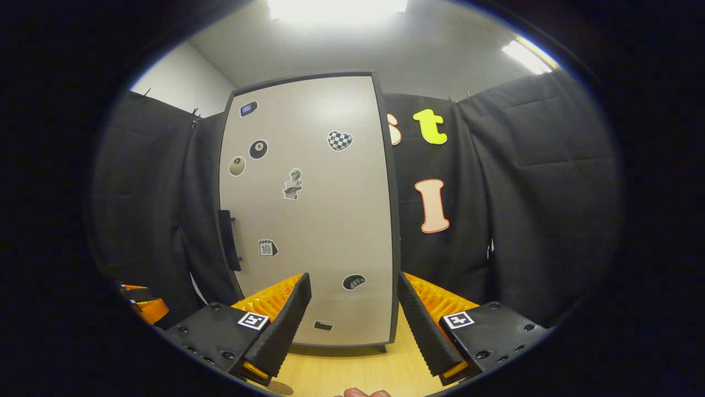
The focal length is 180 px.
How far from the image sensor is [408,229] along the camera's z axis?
95.3 cm

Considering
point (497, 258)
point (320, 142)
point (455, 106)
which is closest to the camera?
point (320, 142)

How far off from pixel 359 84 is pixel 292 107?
0.17m

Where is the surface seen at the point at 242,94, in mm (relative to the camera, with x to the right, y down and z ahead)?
(-280, -308, 292)

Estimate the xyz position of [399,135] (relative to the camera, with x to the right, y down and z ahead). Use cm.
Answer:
(28.4, -47.1, 98.6)

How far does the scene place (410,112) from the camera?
0.98 metres

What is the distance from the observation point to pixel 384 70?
1.00 metres

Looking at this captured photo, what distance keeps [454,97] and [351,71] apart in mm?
1022

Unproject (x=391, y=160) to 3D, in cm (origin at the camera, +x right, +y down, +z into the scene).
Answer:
(7.3, -9.4, 32.6)

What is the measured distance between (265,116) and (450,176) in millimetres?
958

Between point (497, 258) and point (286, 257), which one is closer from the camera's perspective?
point (286, 257)

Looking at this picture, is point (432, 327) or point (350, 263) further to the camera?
point (350, 263)

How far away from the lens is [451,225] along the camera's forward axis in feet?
2.78

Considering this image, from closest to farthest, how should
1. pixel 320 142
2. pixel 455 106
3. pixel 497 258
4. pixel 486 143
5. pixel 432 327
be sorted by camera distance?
pixel 432 327, pixel 320 142, pixel 497 258, pixel 486 143, pixel 455 106

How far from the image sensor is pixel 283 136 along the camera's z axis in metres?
0.31

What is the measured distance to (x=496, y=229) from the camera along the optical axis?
2.047 ft

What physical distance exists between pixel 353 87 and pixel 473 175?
79.5cm

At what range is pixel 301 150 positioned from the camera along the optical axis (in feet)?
1.02

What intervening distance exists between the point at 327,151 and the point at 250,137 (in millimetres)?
175

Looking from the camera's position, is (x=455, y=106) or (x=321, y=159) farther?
(x=455, y=106)

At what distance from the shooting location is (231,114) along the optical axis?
0.29 metres

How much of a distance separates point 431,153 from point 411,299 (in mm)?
1076

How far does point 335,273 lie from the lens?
0.33 metres
